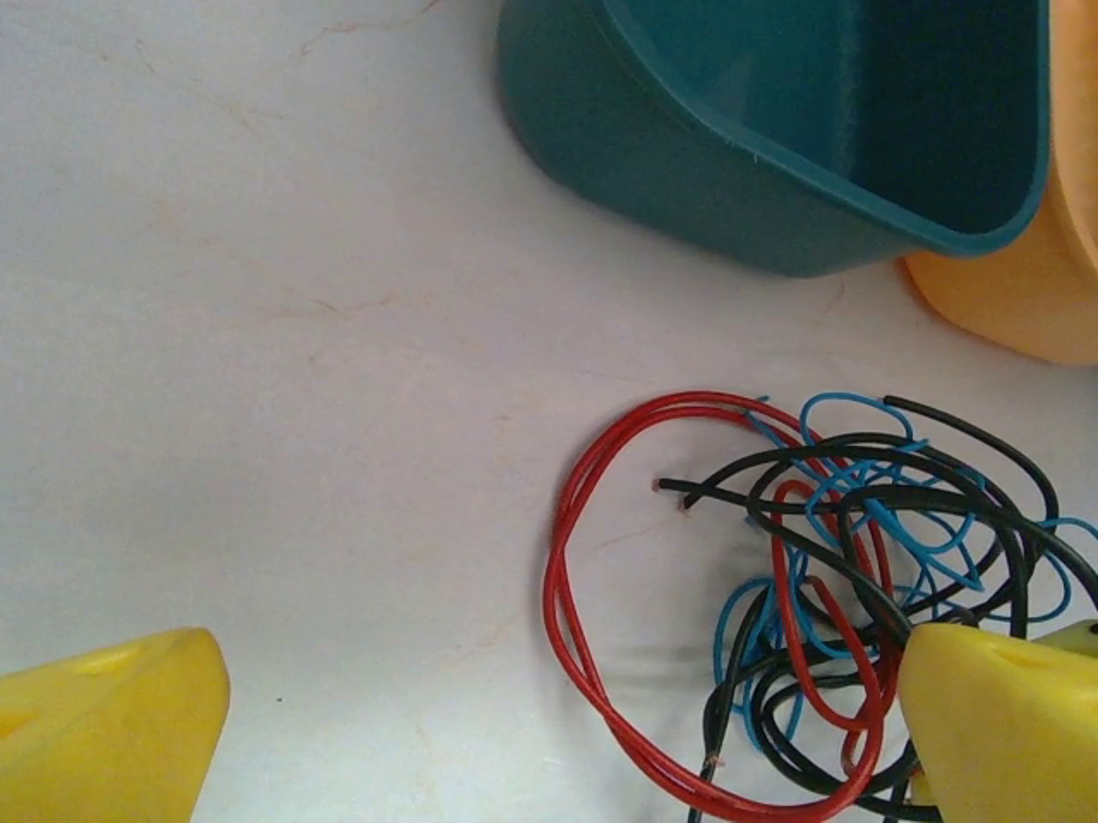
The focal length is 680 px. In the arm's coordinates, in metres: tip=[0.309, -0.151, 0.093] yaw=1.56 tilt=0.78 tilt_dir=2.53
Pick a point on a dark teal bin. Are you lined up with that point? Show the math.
Dark teal bin: pixel (875, 127)
Where the gripper would land if lowered vertically: (402, 607)
Error right in the picture ≈ 0.161 m
Error up in the picture ≈ 0.160 m
Picture right, in the arm's axes = (cos(yaw), sin(yaw)) = (cos(1.56), sin(1.56)) = (0.011, 1.000)
Picture up, in the arm's axes = (-sin(yaw), cos(yaw)) = (-1.000, 0.011)
Move = error right × picture right + error up × picture up = 0.161 × (0.011, 1.000) + 0.160 × (-1.000, 0.011) = (-0.158, 0.163) m
Goal = tip + move = (0.309, -0.151) + (-0.158, 0.163) = (0.151, 0.012) m
Length of the move = √((-0.158)² + 0.163²) = 0.227 m
Lined up (within 0.02 m)? 0.227 ≥ 0.02, so no
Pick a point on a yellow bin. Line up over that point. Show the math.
Yellow bin: pixel (1026, 295)
Where the gripper would land if lowered vertically: (402, 607)
Error right in the picture ≈ 0.199 m
Error up in the picture ≈ 0.094 m
Picture right, in the arm's axes = (cos(yaw), sin(yaw)) = (cos(1.56), sin(1.56)) = (0.011, 1.000)
Picture up, in the arm's axes = (-sin(yaw), cos(yaw)) = (-1.000, 0.011)
Move = error right × picture right + error up × picture up = 0.199 × (0.011, 1.000) + 0.094 × (-1.000, 0.011) = (-0.092, 0.200) m
Goal = tip + move = (0.309, -0.151) + (-0.092, 0.200) = (0.217, 0.049) m
Length of the move = √((-0.092)² + 0.200²) = 0.220 m
Lined up to begin with (within 0.02 m)? 0.220 ≥ 0.02, so no
